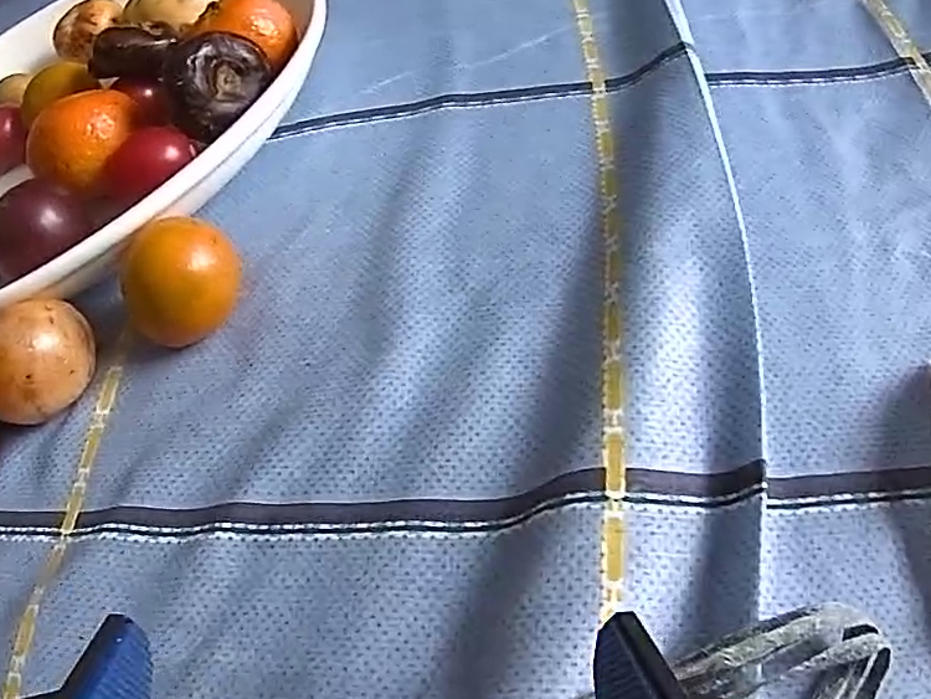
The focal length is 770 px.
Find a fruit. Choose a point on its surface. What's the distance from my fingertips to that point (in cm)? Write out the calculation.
Where the fingertips would meet: pixel (383, 638), depth ≈ 12.9 cm
Fruit: pixel (181, 267), depth ≈ 21.1 cm
Forward = object depth − fingertip depth = 21.1 − 12.9 = 8.2 cm
Right of the fingertips ≈ -5.7 cm
Down from the fingertips ≈ -8.2 cm
Distance = √(forward² + right² + down²) = √(8.2² + (-5.7)² + (-8.2)²) = 12.9 cm
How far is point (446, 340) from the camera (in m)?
0.21
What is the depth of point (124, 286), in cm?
21.8
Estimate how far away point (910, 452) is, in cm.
15.6
